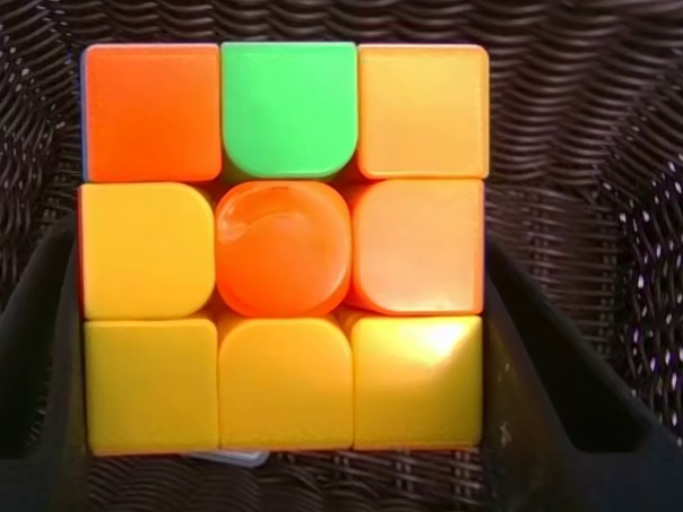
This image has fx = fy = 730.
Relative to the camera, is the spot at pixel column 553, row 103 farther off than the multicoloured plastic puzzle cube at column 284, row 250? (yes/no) yes
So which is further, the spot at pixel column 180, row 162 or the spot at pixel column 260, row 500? spot at pixel column 260, row 500
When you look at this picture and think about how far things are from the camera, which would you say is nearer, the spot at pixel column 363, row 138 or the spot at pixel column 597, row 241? spot at pixel column 363, row 138
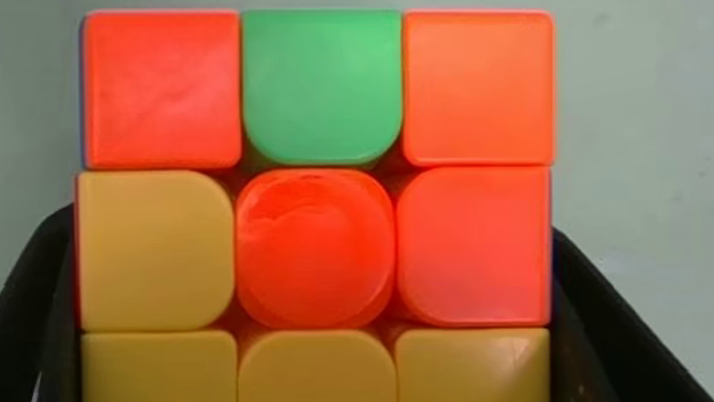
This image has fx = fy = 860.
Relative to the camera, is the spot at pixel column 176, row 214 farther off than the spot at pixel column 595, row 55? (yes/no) no
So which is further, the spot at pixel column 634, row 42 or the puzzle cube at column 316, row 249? spot at pixel column 634, row 42
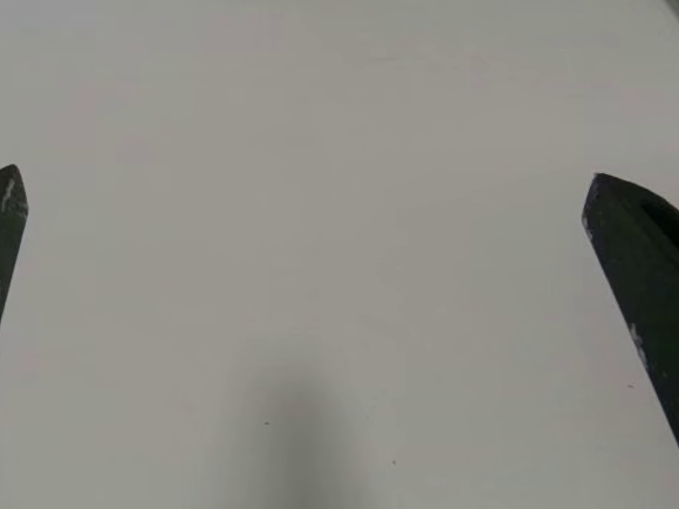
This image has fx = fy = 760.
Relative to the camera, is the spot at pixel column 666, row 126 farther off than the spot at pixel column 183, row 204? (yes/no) yes
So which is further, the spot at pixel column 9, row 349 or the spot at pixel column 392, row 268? spot at pixel column 392, row 268
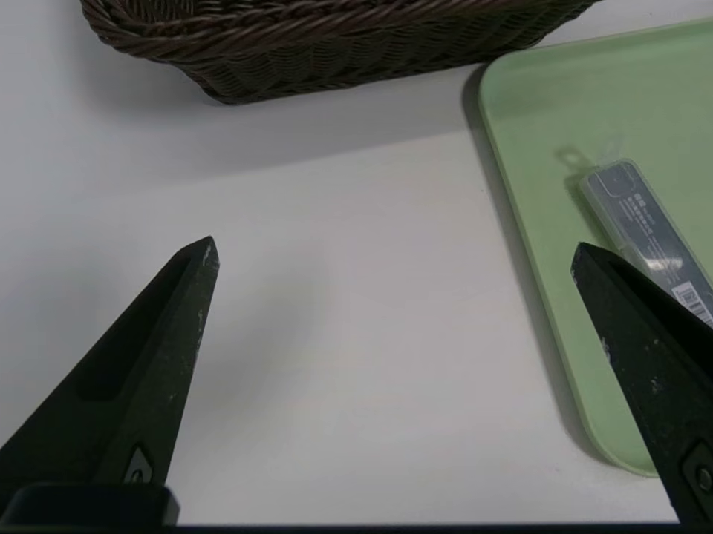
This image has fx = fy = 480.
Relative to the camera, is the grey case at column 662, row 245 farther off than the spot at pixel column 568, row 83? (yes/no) no
